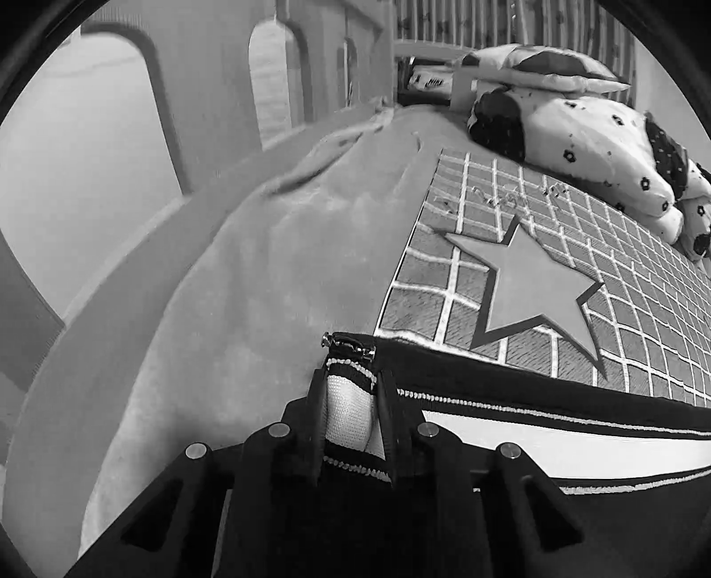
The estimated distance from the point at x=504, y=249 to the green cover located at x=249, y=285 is 21.0 centimeters.
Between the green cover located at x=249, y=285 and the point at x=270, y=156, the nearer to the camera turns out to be the green cover located at x=249, y=285.
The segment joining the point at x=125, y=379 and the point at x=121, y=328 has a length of 3.4 centimeters.
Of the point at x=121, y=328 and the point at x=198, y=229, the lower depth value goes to the point at x=121, y=328.
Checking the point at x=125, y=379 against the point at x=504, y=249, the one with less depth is the point at x=125, y=379.
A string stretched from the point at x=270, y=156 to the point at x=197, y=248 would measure 13.6 centimeters.
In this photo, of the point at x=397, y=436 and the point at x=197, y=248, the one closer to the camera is the point at x=397, y=436.
